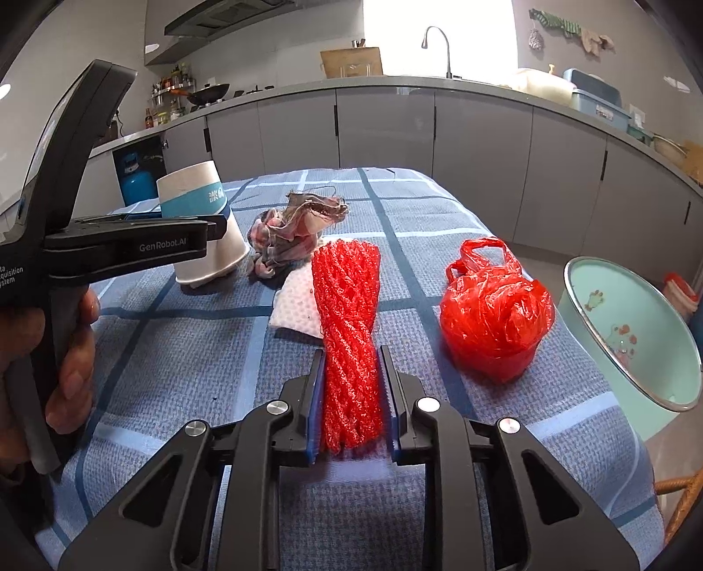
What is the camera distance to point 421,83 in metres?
0.824

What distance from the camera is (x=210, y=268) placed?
184 mm

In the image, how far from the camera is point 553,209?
930 mm

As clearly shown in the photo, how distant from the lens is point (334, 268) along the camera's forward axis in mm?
137

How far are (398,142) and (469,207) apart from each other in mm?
423

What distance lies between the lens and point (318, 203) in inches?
6.84

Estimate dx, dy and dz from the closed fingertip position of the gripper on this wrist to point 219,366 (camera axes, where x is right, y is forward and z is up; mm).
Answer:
(-74, 7, -8)

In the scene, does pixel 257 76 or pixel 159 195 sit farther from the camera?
pixel 257 76

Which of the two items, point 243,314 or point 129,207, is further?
point 129,207

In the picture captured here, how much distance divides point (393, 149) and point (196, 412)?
1177 millimetres

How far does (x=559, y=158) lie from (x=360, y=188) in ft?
3.435

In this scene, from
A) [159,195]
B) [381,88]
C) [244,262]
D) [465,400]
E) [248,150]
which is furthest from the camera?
[248,150]

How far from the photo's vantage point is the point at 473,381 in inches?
4.74

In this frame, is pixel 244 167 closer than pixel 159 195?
No

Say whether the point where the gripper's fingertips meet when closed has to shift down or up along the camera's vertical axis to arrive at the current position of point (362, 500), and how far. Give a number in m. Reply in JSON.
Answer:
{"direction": "down", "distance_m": 0.042}

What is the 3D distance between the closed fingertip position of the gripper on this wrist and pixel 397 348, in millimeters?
30

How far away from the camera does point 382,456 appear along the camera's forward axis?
0.094 m

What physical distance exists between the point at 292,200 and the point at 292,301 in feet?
0.236

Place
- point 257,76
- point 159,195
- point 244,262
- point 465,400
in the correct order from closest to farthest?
point 465,400 → point 159,195 → point 244,262 → point 257,76

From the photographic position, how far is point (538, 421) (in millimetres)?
91

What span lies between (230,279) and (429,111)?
1.075 m

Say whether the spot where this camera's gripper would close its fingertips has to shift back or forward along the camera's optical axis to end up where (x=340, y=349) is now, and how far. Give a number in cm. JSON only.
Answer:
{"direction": "back", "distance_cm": 2.1}

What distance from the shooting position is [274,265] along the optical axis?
7.36 inches

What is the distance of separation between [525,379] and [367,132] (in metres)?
1.169

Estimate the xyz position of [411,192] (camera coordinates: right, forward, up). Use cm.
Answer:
(8.9, 35.9, 13.5)

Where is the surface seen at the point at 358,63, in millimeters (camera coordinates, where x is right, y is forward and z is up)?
(58, 1145, 1268)

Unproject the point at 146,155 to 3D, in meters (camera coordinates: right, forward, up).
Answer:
(-1.426, 1.348, 0.939)
